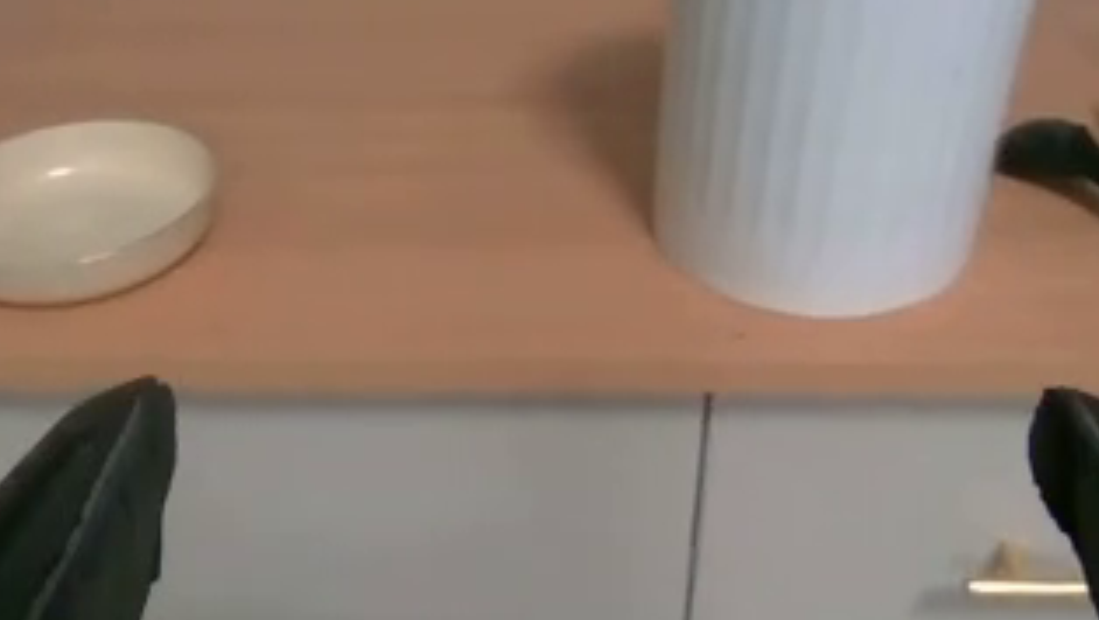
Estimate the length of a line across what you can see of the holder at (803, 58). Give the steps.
Physical size ≈ 12.7 cm
Endpoints: (666, 49), (1012, 72)
Apparent size = sqrt((1012 - 666)^2 + (72 - 49)^2) = 347 px
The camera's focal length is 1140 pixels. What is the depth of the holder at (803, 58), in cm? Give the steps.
Distance from the camera = focal length * physical size / apparent size = 1140 * 12.7 / 347 = 41.7 cm
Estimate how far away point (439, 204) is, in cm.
54.0
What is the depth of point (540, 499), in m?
0.53
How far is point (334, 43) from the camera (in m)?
0.68
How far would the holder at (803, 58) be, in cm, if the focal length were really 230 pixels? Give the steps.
Distance from the camera = focal length * physical size / apparent size = 230 * 12.7 / 347 = 8.4 cm
